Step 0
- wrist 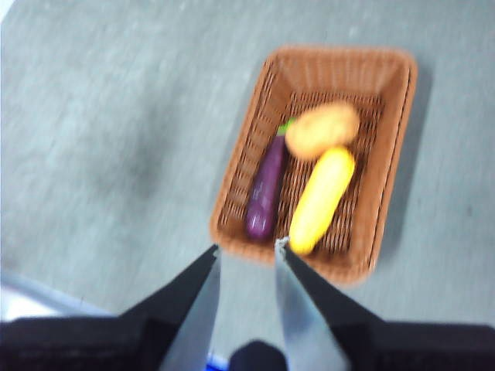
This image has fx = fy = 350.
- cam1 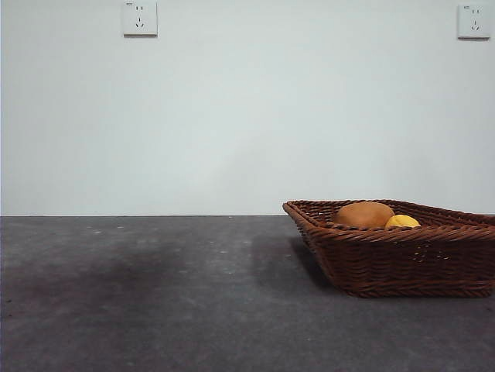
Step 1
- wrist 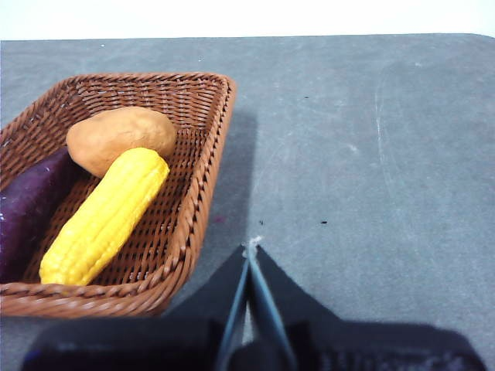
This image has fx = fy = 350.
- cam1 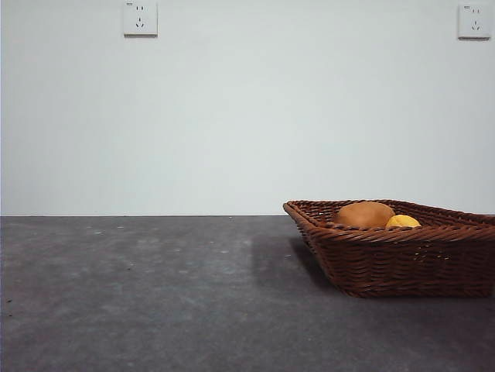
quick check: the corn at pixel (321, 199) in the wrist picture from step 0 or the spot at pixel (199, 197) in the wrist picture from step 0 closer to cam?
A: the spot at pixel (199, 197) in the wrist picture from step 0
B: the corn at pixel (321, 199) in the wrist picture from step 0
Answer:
B: the corn at pixel (321, 199) in the wrist picture from step 0
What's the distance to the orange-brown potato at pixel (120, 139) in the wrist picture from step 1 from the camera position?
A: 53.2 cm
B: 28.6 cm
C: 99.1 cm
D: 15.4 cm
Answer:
B: 28.6 cm
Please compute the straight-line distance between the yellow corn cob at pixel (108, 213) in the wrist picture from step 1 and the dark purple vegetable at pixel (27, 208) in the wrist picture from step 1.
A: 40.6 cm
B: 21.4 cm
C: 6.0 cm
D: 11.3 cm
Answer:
C: 6.0 cm
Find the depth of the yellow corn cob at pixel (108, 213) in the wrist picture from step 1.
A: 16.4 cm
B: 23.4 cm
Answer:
B: 23.4 cm
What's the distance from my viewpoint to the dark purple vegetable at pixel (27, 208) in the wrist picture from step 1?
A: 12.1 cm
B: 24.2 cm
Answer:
B: 24.2 cm
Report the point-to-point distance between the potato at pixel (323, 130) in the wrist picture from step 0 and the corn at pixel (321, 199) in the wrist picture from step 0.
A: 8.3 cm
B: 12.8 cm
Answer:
A: 8.3 cm
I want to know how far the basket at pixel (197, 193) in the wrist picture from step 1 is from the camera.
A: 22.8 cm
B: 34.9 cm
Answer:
A: 22.8 cm
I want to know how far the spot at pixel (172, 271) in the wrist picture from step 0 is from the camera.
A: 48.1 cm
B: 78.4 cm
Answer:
A: 48.1 cm
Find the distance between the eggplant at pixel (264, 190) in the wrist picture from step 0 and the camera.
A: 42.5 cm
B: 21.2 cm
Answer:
A: 42.5 cm
